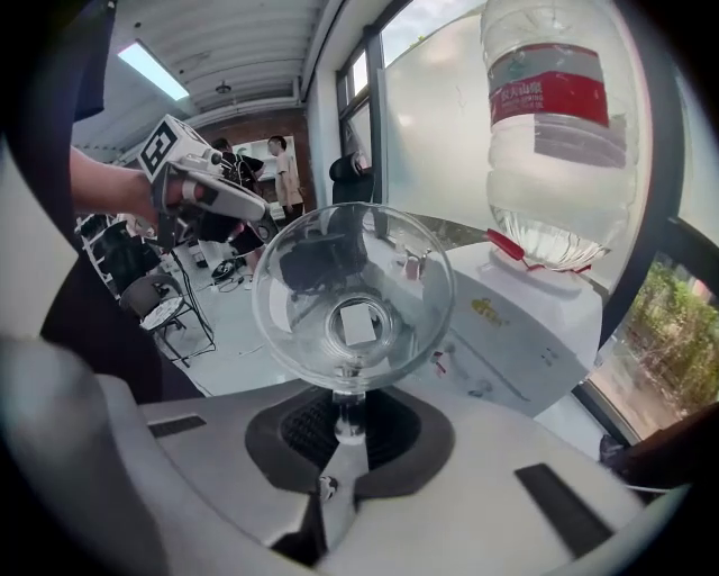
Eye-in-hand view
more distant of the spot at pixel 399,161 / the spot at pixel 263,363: the spot at pixel 399,161
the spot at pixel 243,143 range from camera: 200.0 cm
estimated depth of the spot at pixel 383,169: 138.2 cm
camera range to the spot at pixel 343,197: 113.9 cm
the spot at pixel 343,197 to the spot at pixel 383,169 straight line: 60.1 cm
